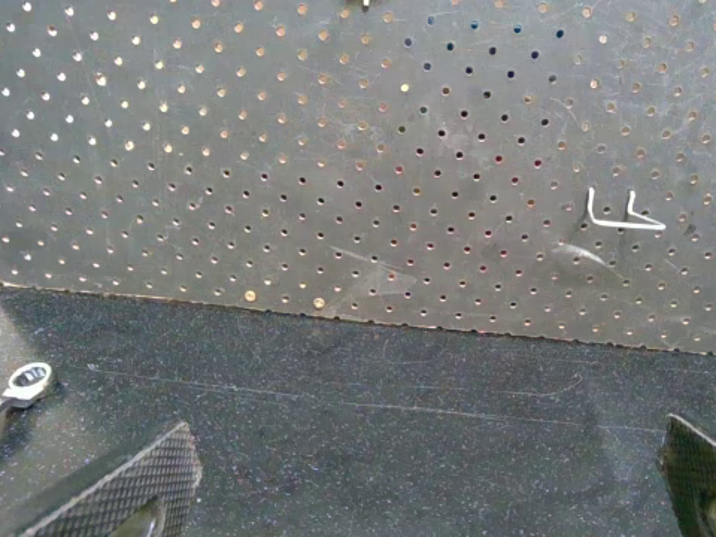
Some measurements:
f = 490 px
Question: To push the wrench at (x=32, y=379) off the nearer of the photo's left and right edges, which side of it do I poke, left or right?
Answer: Right

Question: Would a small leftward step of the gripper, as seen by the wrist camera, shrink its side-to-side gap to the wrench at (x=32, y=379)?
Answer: Yes

